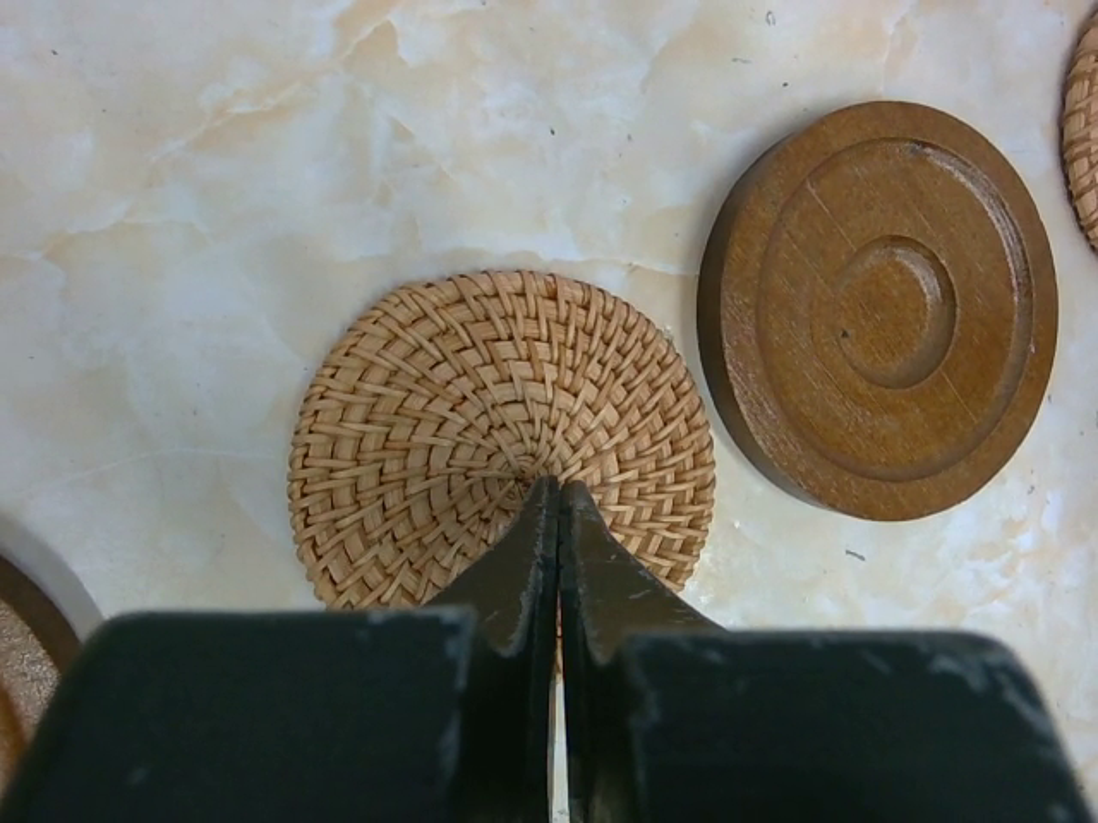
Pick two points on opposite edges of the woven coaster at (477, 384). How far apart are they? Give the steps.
Real size ≈ 9.6 cm
Edges: (293, 448), (707, 423)
Size in pixels = sqrt((707 - 293)^2 + (448 - 423)^2) = 415 px
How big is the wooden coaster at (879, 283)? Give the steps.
Real size ≈ 10.6 cm
Edges: (877, 103), (877, 518)
Size in pixels = 518 - 103 = 415 px
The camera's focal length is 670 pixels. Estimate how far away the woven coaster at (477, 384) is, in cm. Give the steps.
Distance = focal length * real size / size in pixels = 670 * 9.6 / 415 = 15.5 cm
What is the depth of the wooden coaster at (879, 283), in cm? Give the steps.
Distance = focal length * real size / size in pixels = 670 * 10.6 / 415 = 17.1 cm
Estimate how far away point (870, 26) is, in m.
0.179
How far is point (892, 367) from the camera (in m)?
0.181
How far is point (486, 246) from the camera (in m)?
0.153
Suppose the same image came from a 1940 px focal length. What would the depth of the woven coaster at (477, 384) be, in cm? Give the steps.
Distance = focal length * real size / size in pixels = 1940 * 9.6 / 415 = 44.9 cm
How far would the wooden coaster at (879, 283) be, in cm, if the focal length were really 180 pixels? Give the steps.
Distance = focal length * real size / size in pixels = 180 * 10.6 / 415 = 4.6 cm
